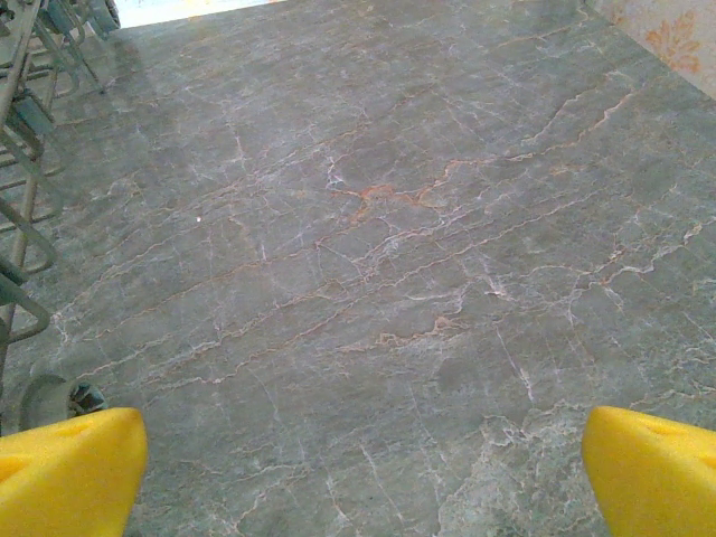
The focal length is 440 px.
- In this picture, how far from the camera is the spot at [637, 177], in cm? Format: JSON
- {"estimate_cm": 21.6}
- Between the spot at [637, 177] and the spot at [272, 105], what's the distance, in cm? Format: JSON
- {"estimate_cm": 21.3}
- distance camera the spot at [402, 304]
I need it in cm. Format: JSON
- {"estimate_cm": 18.1}
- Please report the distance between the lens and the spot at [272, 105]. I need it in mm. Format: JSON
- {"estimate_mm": 279}
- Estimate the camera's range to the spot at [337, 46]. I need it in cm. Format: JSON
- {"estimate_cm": 32.1}
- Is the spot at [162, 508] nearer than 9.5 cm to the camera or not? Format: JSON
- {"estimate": false}
